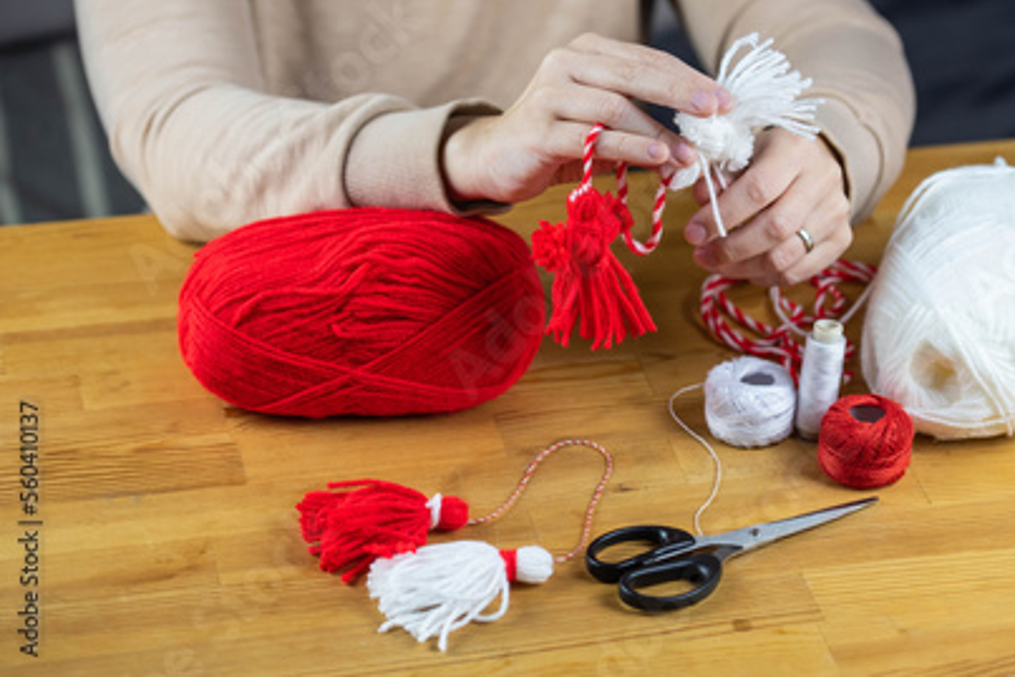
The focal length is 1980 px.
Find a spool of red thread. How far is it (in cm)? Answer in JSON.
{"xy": [361, 313], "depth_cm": 99.0}
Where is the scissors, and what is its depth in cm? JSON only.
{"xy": [691, 557], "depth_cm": 93.1}
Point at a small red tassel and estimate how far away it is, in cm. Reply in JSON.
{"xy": [593, 265], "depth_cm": 99.4}
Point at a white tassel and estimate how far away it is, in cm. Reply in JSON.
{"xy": [749, 114], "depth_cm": 100.5}
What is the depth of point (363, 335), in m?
0.992
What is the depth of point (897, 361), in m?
1.022
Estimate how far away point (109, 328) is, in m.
1.093
